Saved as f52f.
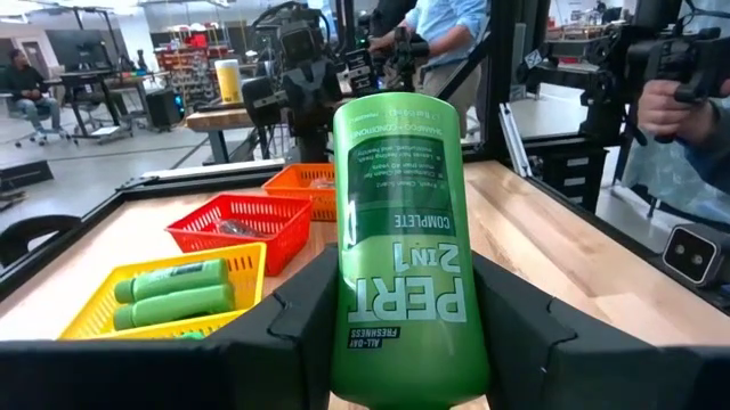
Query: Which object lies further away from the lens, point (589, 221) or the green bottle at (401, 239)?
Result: point (589, 221)
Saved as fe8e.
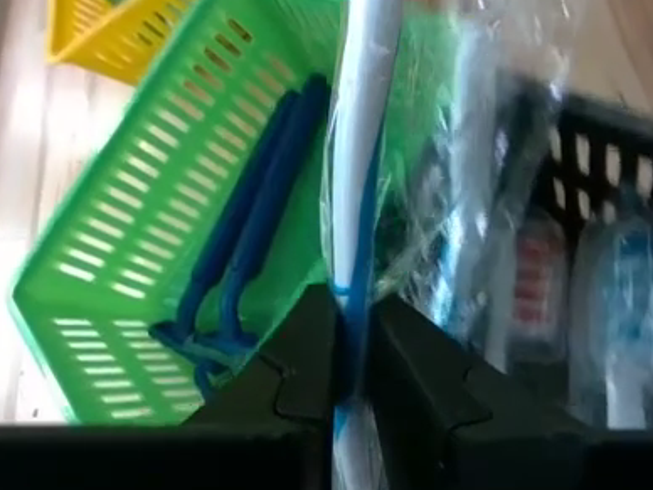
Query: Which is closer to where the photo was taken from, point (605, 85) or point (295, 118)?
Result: point (605, 85)
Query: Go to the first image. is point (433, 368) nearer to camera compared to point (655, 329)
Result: yes
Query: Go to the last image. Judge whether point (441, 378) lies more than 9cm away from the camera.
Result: no
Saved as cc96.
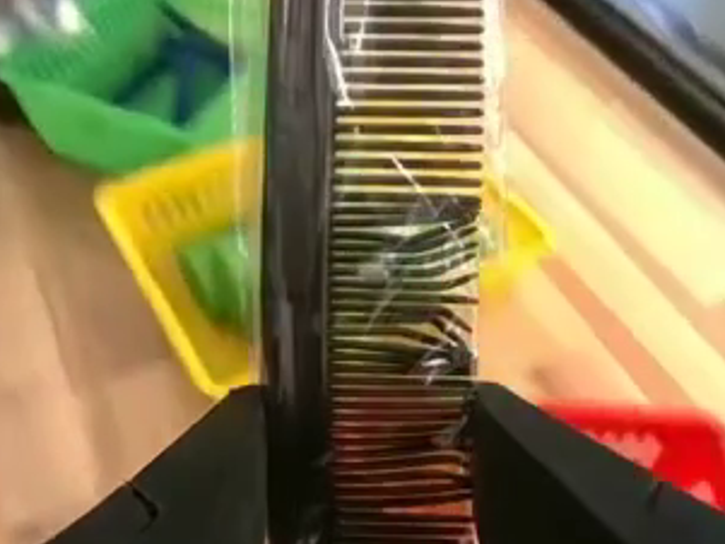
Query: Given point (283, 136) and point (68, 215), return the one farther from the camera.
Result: point (68, 215)
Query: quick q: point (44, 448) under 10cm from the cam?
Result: no
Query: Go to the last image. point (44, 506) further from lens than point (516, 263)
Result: no
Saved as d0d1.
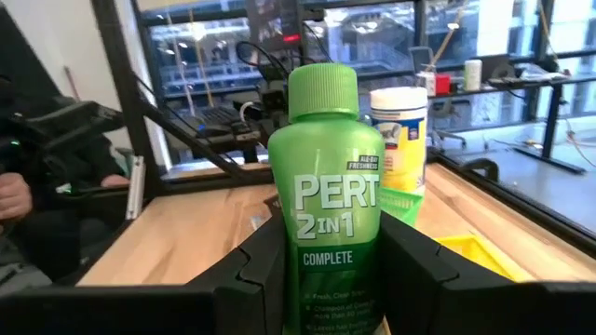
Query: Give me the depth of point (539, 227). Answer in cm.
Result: 48.9cm
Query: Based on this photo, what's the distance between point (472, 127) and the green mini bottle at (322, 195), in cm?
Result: 415.2cm
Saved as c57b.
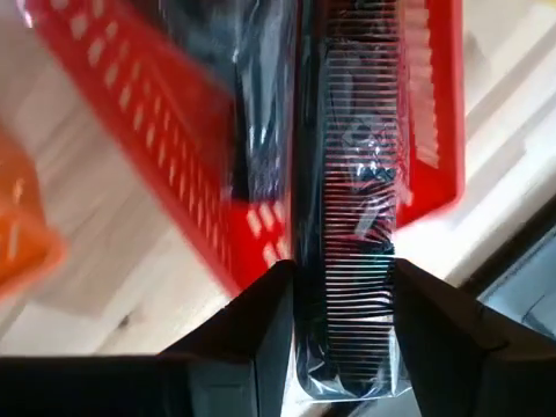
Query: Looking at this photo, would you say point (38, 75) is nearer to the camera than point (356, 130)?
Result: no
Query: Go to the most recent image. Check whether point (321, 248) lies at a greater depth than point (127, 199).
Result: no
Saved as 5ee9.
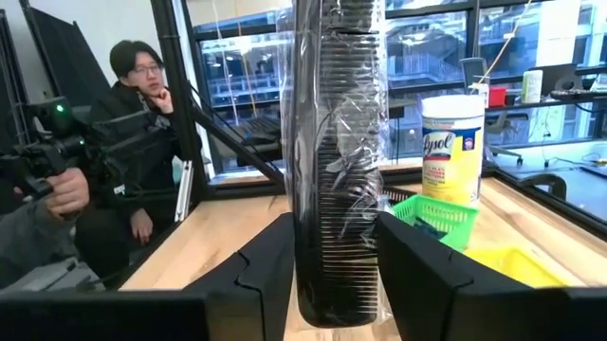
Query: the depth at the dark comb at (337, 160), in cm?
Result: 10.0cm
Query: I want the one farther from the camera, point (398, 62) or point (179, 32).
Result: point (398, 62)
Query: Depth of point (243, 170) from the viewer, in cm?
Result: 88.5cm
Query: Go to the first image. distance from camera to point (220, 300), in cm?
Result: 39.6cm
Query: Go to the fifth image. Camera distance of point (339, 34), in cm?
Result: 8.6cm
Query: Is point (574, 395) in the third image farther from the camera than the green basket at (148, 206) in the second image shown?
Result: yes
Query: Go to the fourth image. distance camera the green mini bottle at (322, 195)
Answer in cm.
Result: 8.1cm
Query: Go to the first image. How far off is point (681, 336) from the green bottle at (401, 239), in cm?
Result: 43.1cm
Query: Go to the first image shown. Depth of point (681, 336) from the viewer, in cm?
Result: 36.5cm
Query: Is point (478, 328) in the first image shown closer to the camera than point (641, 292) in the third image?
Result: yes
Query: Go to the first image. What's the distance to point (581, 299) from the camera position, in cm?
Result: 43.7cm
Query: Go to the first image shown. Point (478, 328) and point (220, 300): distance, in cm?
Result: 37.1cm
